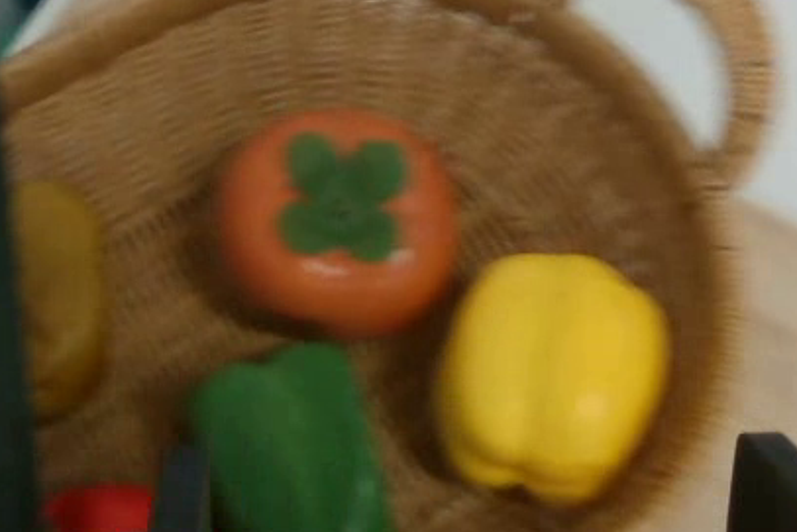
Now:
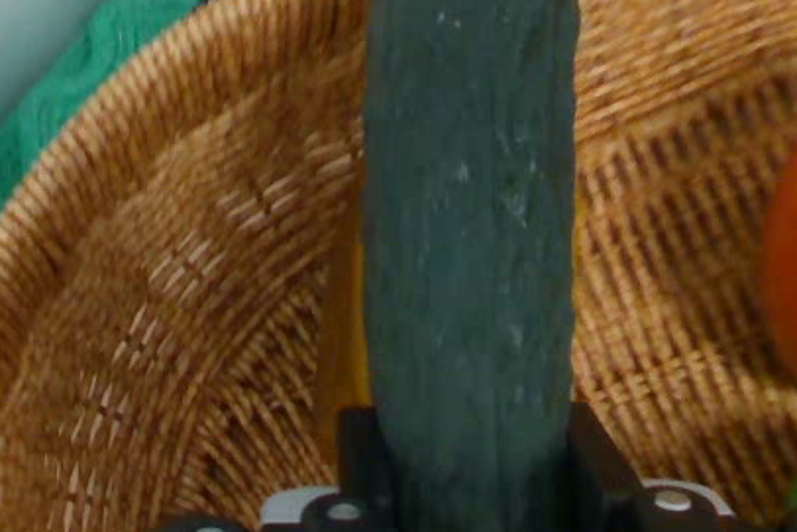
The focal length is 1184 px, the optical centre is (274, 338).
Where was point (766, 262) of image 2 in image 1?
[220, 246]
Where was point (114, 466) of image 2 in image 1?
out of view
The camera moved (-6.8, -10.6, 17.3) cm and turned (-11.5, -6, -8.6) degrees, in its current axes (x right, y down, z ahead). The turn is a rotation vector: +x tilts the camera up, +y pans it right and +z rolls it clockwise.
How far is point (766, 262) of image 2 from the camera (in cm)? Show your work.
Match in image 1: (220, 246)
Lens distortion: small
Corrected for the turn = (220, 246) rotated by (11.5, 6, 8.6) degrees = (378, 2)
Disparity in x = 378 − 766 = -388 px
Pixels from centre = 378 − 274 = 104 px
Depth = (focal length × move right − pixels from centre × move ahead) ÷ disparity = (1184 × (-6.8) − 104 × 17.3) ÷ (-388) = (-8051.2 − 1799.2) ÷ (-388) = -9850.4 ÷ (-388) = 25.4 cm
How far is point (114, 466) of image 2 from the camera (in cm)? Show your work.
Match in image 1: out of view, so can't triangulate
Depth by eye ≈ 28.6 cm
